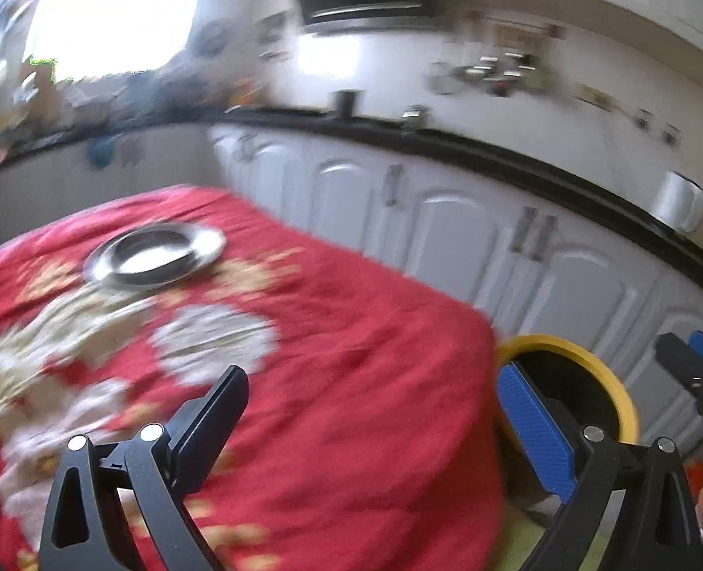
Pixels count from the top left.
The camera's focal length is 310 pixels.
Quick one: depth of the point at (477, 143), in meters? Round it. 1.12 m
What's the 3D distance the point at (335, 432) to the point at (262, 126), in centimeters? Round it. 122 cm
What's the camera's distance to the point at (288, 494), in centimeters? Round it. 15 cm
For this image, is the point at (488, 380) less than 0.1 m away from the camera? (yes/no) No
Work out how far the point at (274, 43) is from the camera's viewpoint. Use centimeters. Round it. 154 cm
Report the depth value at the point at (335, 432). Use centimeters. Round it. 20 cm
